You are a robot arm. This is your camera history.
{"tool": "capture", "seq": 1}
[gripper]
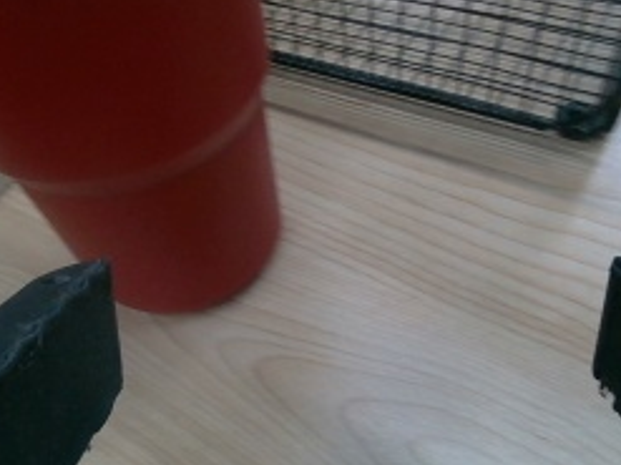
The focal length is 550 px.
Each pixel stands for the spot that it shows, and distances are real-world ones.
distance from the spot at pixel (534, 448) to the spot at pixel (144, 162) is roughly 13 cm
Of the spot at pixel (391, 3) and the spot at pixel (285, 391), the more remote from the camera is the spot at pixel (391, 3).
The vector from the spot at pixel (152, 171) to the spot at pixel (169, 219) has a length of 2 cm.
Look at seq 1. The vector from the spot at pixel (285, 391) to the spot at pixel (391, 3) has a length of 23 cm.
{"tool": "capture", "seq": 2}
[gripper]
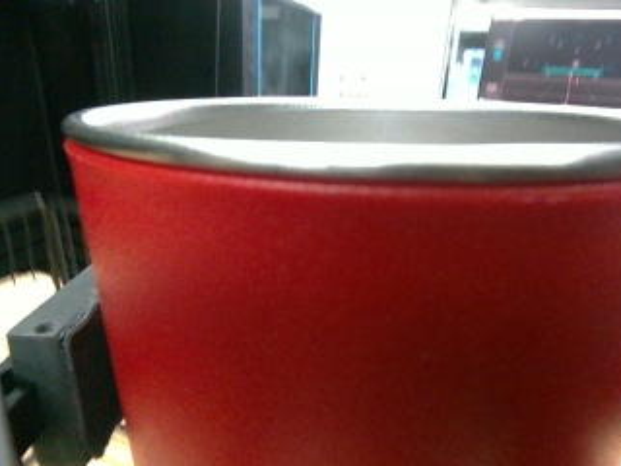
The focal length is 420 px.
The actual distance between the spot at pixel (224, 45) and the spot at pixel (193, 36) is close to 9 cm.
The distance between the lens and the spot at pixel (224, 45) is 117 cm.
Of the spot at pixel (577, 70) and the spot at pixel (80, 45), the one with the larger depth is the spot at pixel (577, 70).
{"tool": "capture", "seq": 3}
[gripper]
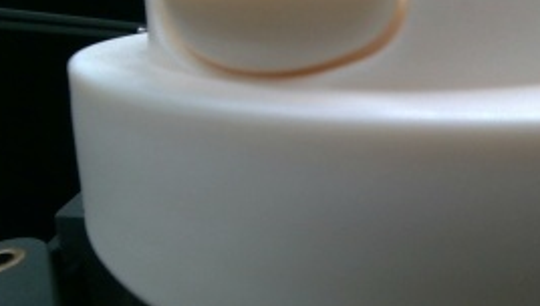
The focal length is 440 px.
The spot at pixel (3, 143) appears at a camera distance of 97 cm.
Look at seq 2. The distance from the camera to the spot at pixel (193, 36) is 116 cm.
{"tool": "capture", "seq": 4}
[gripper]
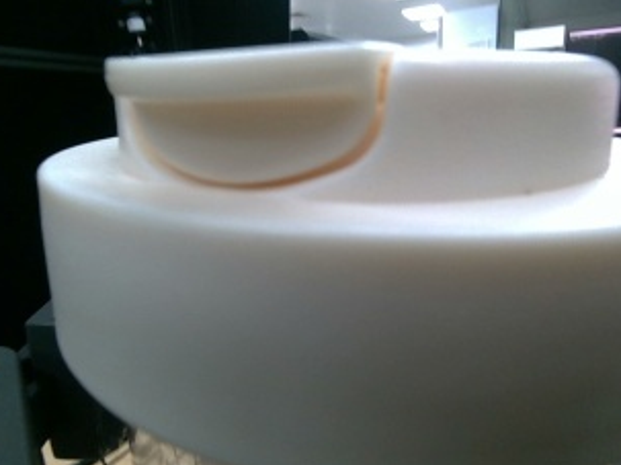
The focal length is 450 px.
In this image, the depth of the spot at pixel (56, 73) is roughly 99 cm.
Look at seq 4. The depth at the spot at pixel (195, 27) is 127 cm.
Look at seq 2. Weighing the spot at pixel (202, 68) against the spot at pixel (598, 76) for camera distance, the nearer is the spot at pixel (202, 68).
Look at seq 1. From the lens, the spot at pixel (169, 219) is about 15 cm away.
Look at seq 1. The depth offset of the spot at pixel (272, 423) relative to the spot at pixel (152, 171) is 3 cm.
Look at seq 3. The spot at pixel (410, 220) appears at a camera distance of 5 cm.
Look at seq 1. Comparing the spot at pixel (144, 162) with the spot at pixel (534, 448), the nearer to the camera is the spot at pixel (144, 162).
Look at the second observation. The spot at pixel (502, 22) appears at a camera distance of 155 cm.
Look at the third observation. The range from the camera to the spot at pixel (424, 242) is 5 cm.
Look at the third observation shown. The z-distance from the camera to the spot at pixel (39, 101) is 100 cm.
